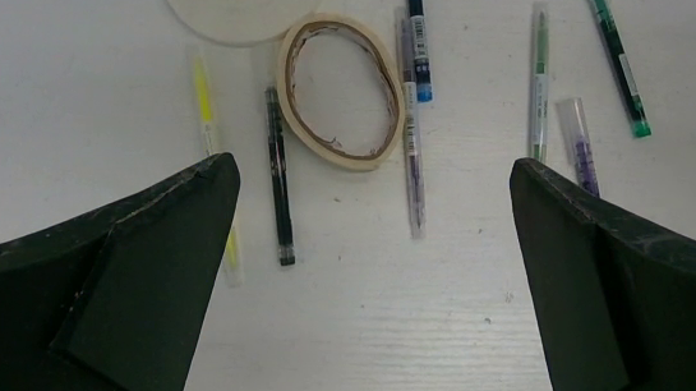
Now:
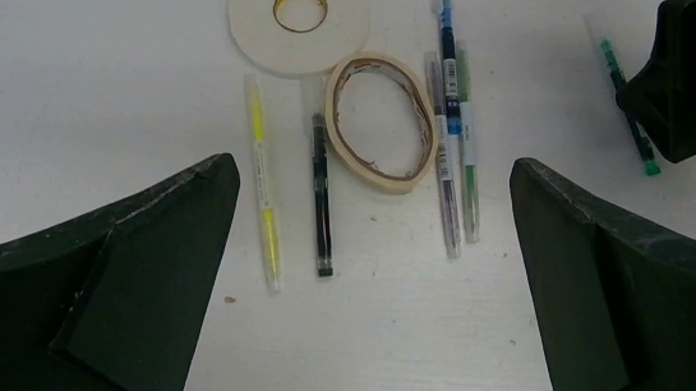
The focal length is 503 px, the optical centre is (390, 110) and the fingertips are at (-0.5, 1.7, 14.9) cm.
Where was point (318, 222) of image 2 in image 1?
[277, 208]
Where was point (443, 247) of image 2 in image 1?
[409, 227]
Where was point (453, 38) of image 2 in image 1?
out of view
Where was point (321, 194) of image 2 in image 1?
[278, 178]
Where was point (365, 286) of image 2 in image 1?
[332, 272]
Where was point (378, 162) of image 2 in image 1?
[340, 139]
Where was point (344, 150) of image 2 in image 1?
[301, 129]
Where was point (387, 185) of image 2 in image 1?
[350, 166]
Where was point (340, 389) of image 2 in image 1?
[309, 377]
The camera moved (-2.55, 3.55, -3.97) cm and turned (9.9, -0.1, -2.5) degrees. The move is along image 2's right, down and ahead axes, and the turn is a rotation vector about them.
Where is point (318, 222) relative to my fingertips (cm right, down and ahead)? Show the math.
In image 1: (277, 208)
Lens distortion: small
Without the rotation = (277, 208) rotated by (-9.9, 0.1, 2.5) degrees = (266, 297)
Shift in y = 297 - 222 = 75 px
Pixels from centre = 297 - 110 = 187 px
Depth = (focal length * move down - pixels from centre * move ahead) / shift = (503 * 3.55 - 187 * (-3.97)) / 75 = (1785.65 - (-742.39)) / 75 = 2528.04 / 75 = 33.7 cm
Right of the camera = (x - centre x) * depth / focal length = (318 - 390) * 33.7 / 503 = -4.8 cm
Down from the camera = (y - centre y) * depth / focal length = (222 - 110) * 33.7 / 503 = 7.5 cm
From the fingertips = (right, down, depth) - fingertips = (-4.8, 7.5, 33.7) - (-0.5, 1.7, 14.9) = (-4.3, 5.8, 18.8) cm
Is that point where the fingertips would close? no
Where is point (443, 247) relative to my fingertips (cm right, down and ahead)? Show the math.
In image 1: (409, 227)
Lens distortion: small
Without the rotation = (409, 227) rotated by (-9.9, 0.1, 2.5) degrees = (404, 324)
Shift in y = 324 - 247 = 77 px
Pixels from centre = 324 - 110 = 214 px
Depth = (focal length * move down - pixels from centre * move ahead) / shift = (503 * 3.55 - 214 * (-3.97)) / 77 = (1785.65 - (-849.58)) / 77 = 2635.23 / 77 = 34.2 cm
Right of the camera = (x - centre x) * depth / focal length = (443 - 390) * 34.2 / 503 = 3.6 cm
Down from the camera = (y - centre y) * depth / focal length = (247 - 110) * 34.2 / 503 = 9.3 cm
From the fingertips = (right, down, depth) - fingertips = (3.6, 9.3, 34.2) - (-0.5, 1.7, 14.9) = (4.1, 7.6, 19.3) cm
Is that point where the fingertips would close? no
